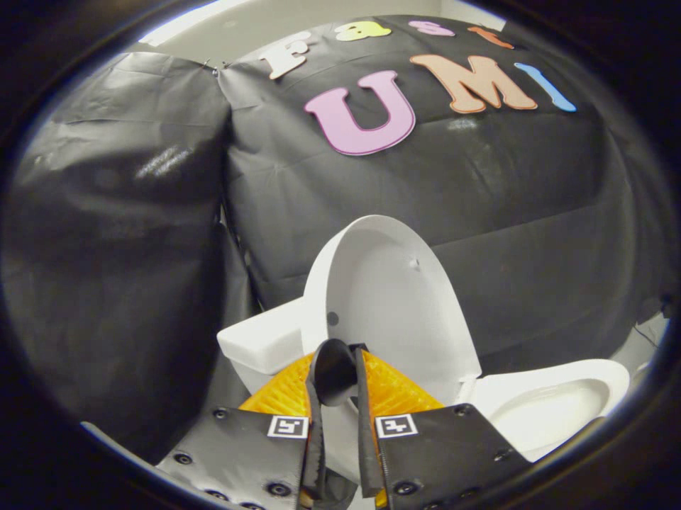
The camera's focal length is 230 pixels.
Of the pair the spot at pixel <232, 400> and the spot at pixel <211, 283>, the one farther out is the spot at pixel <211, 283>.
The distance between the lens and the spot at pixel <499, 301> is 48.9 cm.
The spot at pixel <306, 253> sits 66.0 cm from the camera.
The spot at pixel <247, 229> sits 71.0 cm from the camera.
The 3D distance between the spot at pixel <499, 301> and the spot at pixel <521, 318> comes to 9.8 cm.
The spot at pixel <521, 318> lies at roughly 46.3 cm from the camera.
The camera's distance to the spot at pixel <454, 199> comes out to 51.4 cm.
